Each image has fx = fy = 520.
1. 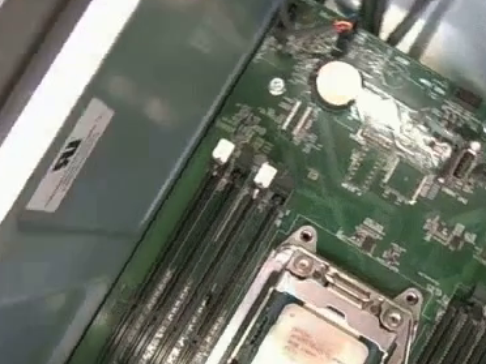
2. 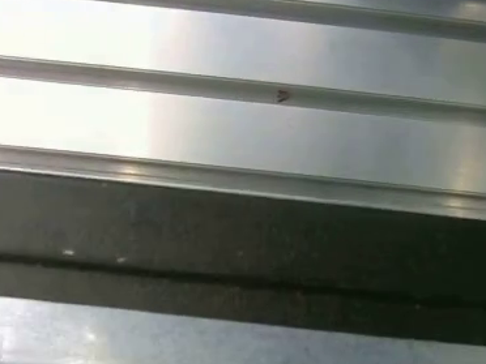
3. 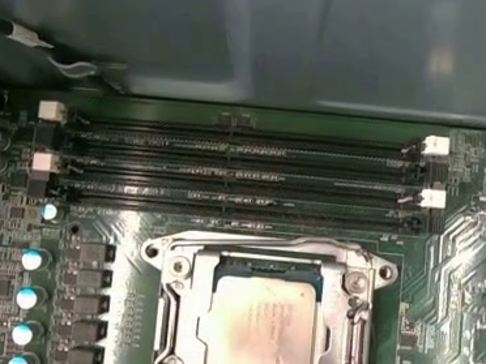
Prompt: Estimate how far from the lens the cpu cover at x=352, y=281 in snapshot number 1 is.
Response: Along the camera's viewing axis, the cpu cover at x=352, y=281 in snapshot number 1 is 22.4 cm out.

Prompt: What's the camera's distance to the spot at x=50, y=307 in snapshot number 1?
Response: In camera coordinates, the spot at x=50, y=307 in snapshot number 1 has a depth of 16.9 cm.

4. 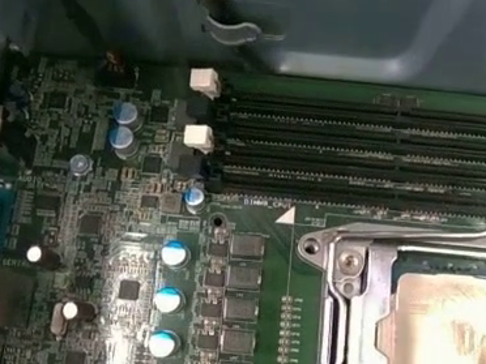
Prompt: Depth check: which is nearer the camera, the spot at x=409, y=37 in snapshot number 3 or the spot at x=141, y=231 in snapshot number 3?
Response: Comparing the spot at x=409, y=37 in snapshot number 3 with the spot at x=141, y=231 in snapshot number 3, the nearer to the camera is the spot at x=409, y=37 in snapshot number 3.

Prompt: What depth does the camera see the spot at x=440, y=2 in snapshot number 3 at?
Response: The distance from the camera to the spot at x=440, y=2 in snapshot number 3 is 12.8 cm.

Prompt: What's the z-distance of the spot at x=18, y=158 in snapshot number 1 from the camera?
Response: The spot at x=18, y=158 in snapshot number 1 lies at roughly 8.8 cm from the camera.

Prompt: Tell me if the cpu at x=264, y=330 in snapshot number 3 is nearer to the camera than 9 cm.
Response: No

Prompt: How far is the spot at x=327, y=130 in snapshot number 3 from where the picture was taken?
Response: The spot at x=327, y=130 in snapshot number 3 sits 21.1 cm from the camera.

